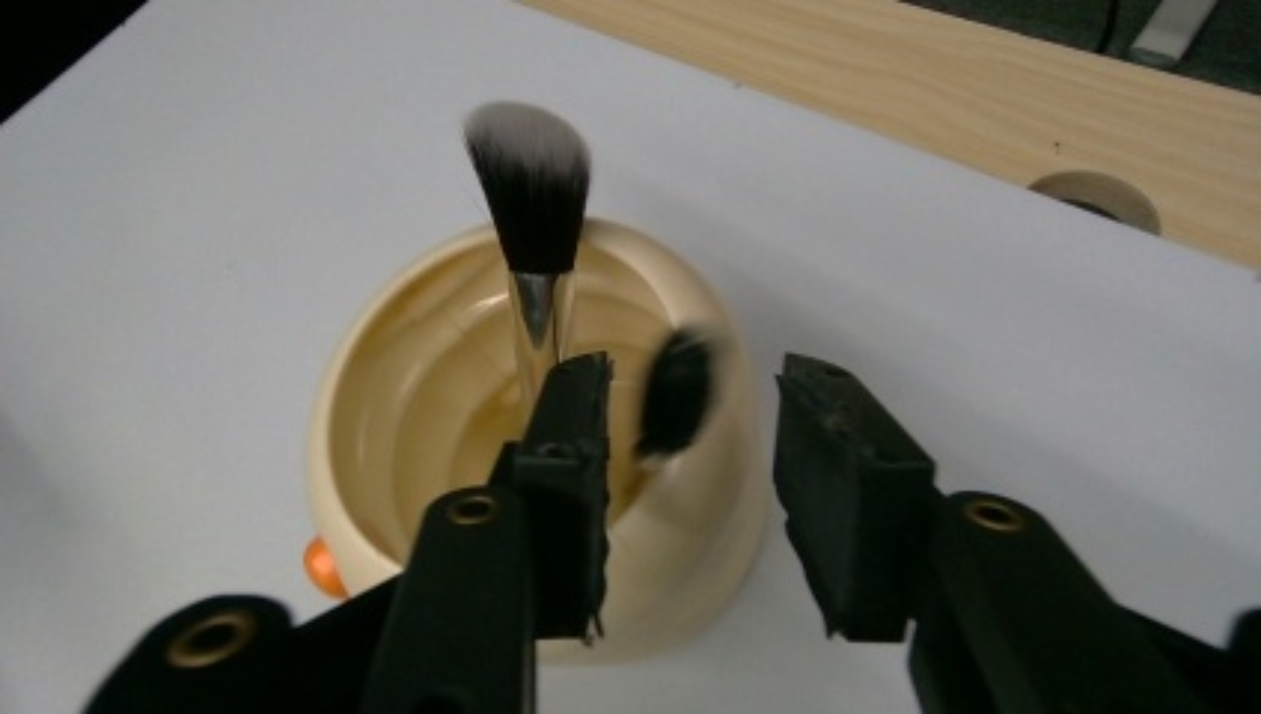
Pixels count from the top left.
Input: what is distance of the larger brush seen at (530, 194) to the camera
[centimetres] Number only.
Output: 13.0
Input: Set the gripper width for the smaller brush seen at (676, 397): how wide is it? [centimetres] Number only.
Output: 1.3
Input: Looking at this photo, what's the depth of the smaller brush seen at (676, 397)? [centimetres] Number only.
Output: 12.0
Input: Report the longest visible dimension of the smaller brush seen at (676, 397). [centimetres] Number only.
Output: 2.6
